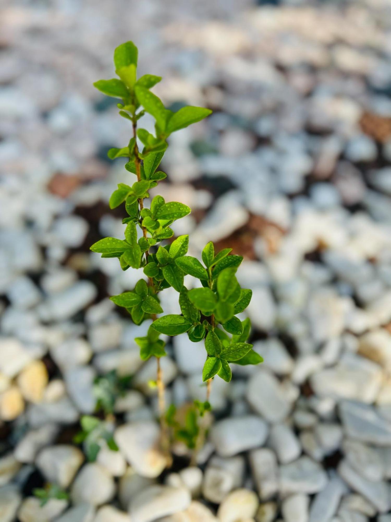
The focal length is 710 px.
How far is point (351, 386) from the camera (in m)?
0.561
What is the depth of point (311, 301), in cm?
62.3
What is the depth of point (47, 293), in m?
0.623
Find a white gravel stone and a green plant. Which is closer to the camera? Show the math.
White gravel stone: at (349, 380), depth ≈ 56.5 cm
Green plant: at (169, 257), depth ≈ 39.5 cm
Comparison: 39.5 < 56.5
Answer: green plant
